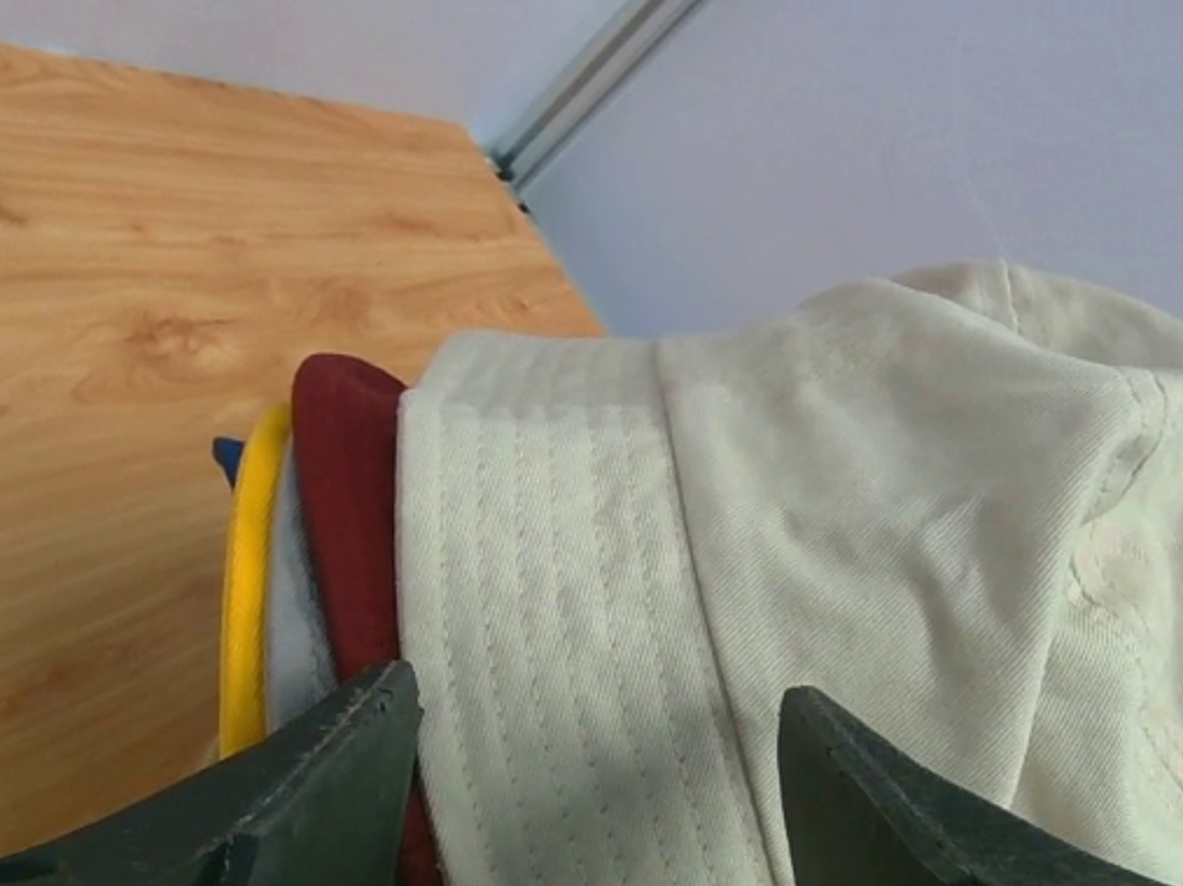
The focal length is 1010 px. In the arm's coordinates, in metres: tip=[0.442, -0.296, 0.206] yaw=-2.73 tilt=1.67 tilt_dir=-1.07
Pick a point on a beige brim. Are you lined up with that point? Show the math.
Beige brim: at (593, 700)
Where the gripper would land if lowered straight down: (535, 737)
Gap right in the image ≈ 0.006 m
Gap up in the image ≈ 0.007 m
Image right, in the arm's axes = (cos(yaw), sin(yaw)) = (cos(-2.73), sin(-2.73)) = (-0.916, -0.400)
Image up, in the arm's axes = (-sin(yaw), cos(yaw)) = (0.400, -0.916)
Move = gap right × image right + gap up × image up = 0.006 × (-0.916, -0.400) + 0.007 × (0.400, -0.916) = (-0.003, -0.009) m
New position = tip + move = (0.442, -0.296) + (-0.003, -0.009) = (0.439, -0.305) m
Distance to move = √((-0.003)² + (-0.009)²) = 0.009 m
Lined up (within 0.02 m)? 0.009 < 0.02, so yes
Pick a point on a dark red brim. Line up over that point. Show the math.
Dark red brim: at (344, 467)
Where the gripper would land if lowered straight down: (535, 737)
Gap right in the image ≈ -0.040 m
Gap up in the image ≈ 0.037 m
Image right, in the arm's axes = (cos(yaw), sin(yaw)) = (cos(-2.73), sin(-2.73)) = (-0.916, -0.400)
Image up, in the arm's axes = (-sin(yaw), cos(yaw)) = (0.400, -0.916)
Move = gap right × image right + gap up × image up = -0.040 × (-0.916, -0.400) + 0.037 × (0.400, -0.916) = (0.051, -0.018) m
New position = tip + move = (0.442, -0.296) + (0.051, -0.018) = (0.493, -0.314) m
Distance to move = √(0.051² + (-0.018)²) = 0.054 m
Lined up already (within 0.02 m)? 0.054 ≥ 0.02, so no
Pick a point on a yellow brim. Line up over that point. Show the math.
Yellow brim: at (253, 560)
Where the gripper would land if lowered straight down: (535, 737)
Gap right in the image ≈ -0.045 m
Gap up in the image ≈ 0.022 m
Image right, in the arm's axes = (cos(yaw), sin(yaw)) = (cos(-2.73), sin(-2.73)) = (-0.916, -0.400)
Image up, in the arm's axes = (-sin(yaw), cos(yaw)) = (0.400, -0.916)
Move = gap right × image right + gap up × image up = -0.045 × (-0.916, -0.400) + 0.022 × (0.400, -0.916) = (0.050, -0.002) m
New position = tip + move = (0.442, -0.296) + (0.050, -0.002) = (0.492, -0.298) m
Distance to move = √(0.050² + (-0.002)²) = 0.050 m
Lined up already (within 0.02 m)? 0.050 ≥ 0.02, so no
